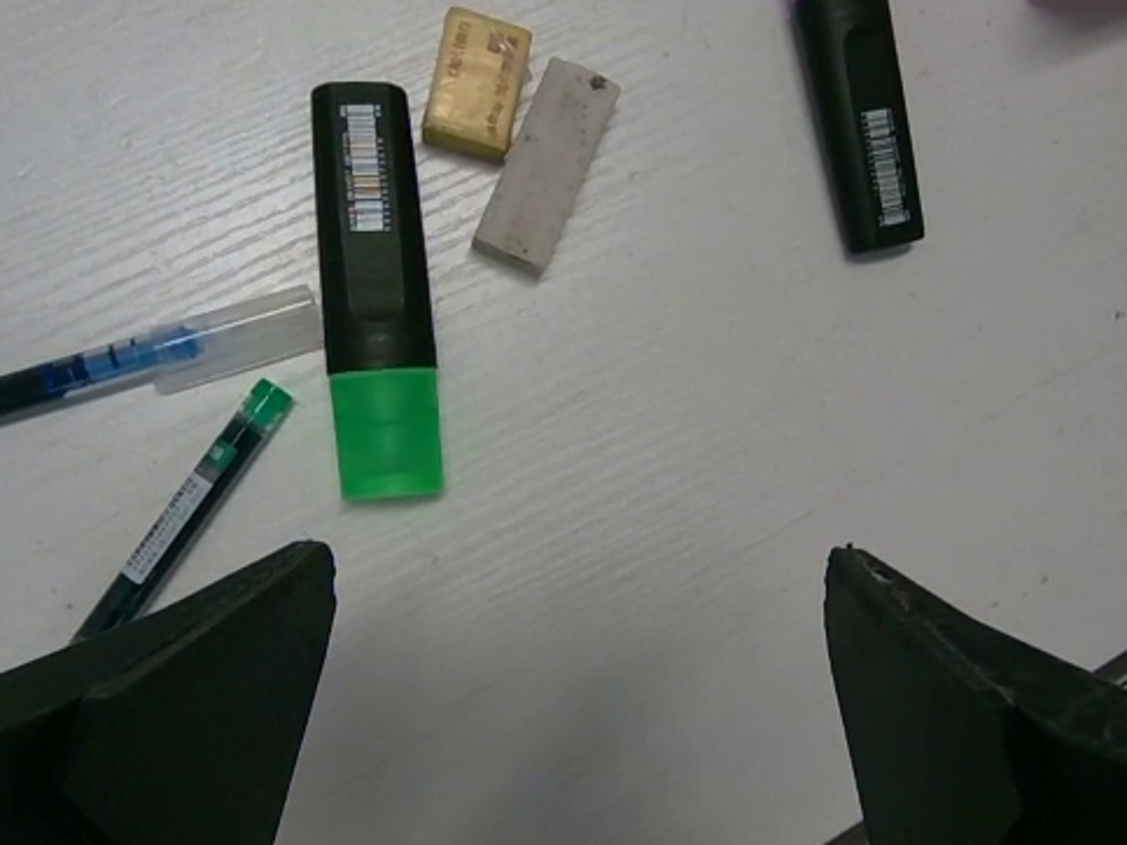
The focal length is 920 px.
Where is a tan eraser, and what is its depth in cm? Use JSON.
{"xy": [481, 52], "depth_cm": 23.3}
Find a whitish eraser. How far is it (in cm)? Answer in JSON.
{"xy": [565, 122], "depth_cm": 23.9}
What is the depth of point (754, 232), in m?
0.264
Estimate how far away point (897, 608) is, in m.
0.113
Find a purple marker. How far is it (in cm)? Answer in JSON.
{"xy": [841, 1], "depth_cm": 25.3}
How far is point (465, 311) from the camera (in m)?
0.246
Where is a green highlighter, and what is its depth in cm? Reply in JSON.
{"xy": [374, 257], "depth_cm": 22.6}
